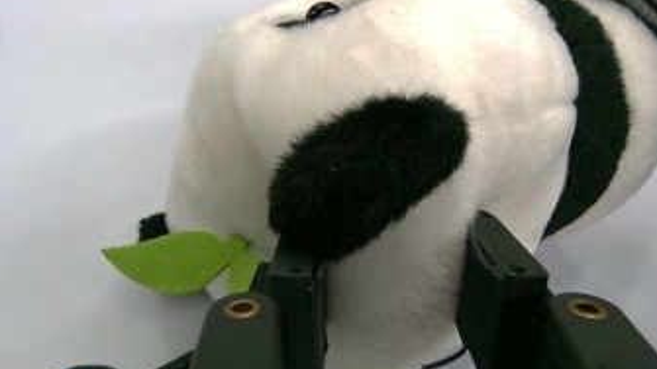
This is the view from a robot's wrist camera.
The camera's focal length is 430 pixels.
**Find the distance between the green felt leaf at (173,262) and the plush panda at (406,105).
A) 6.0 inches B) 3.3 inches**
B

